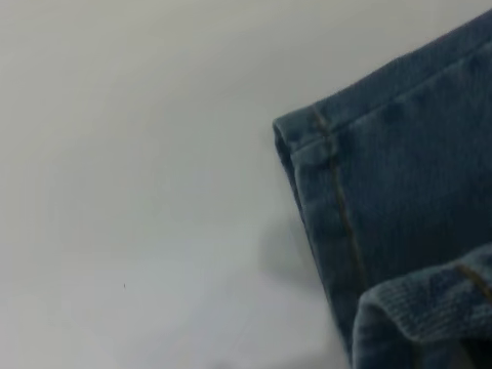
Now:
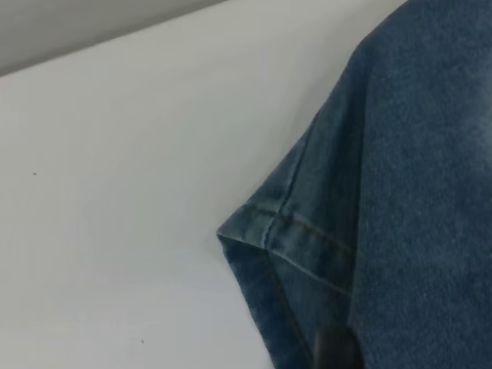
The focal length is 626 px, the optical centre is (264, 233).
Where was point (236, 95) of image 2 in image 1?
[211, 16]
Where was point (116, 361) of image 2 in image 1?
[100, 301]
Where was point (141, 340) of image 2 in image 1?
[125, 279]
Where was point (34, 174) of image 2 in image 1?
[2, 111]
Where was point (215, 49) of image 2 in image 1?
out of view
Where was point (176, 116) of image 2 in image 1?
[149, 41]
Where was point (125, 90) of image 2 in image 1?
[93, 16]
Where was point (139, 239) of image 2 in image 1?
[117, 174]
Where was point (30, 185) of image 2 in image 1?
out of view
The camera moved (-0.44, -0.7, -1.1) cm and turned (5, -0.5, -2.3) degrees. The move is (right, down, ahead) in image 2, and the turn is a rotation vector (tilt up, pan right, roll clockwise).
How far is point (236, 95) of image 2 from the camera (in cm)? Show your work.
Match in image 1: (211, 16)
Lens distortion: small
Without the rotation = (211, 16) rotated by (-5, 0.5, 2.3) degrees = (225, 74)
Parallax in y = 74 − 95 = -21 px
Pixels from centre = 74 − 233 = -159 px
Depth = (focal length × move down − pixels from centre × move ahead) ÷ parallax = (626 × (-0.7) − (-159) × (-1.1)) ÷ (-21) = (-438.2 − 174.9) ÷ (-21) = -613.1 ÷ (-21) = 29.2 cm
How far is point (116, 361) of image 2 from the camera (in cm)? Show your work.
Match in image 1: (100, 301)
Lens distortion: small
Without the rotation = (100, 301) rotated by (-5, 0.5, 2.3) degrees = (100, 350)
Parallax in x = 100 − 116 = -16 px
Pixels from centre = 100 − 264 = -164 px
Depth = (focal length × move right − pixels from centre × move ahead) ÷ parallax = (626 × (-0.44) − (-164) × (-1.1)) ÷ (-16) = (-275.44 − 180.4) ÷ (-16) = -455.84 ÷ (-16) = 28.5 cm
